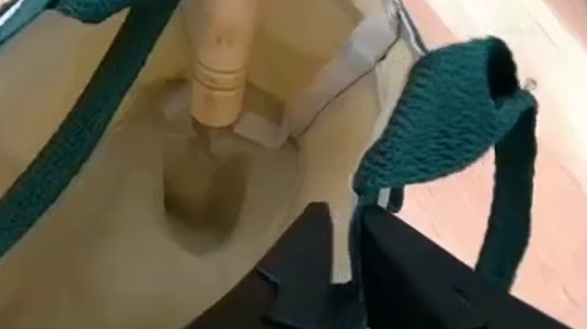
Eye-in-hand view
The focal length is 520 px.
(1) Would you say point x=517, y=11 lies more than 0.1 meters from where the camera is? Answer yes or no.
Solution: Yes
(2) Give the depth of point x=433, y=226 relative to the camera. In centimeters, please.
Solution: Roughly 26 centimeters.
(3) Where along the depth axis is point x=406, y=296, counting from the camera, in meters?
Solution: That's 0.08 meters.
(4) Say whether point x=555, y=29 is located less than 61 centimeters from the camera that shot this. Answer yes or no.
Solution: Yes
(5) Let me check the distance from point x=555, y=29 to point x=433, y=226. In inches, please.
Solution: Straight line: 6 inches.
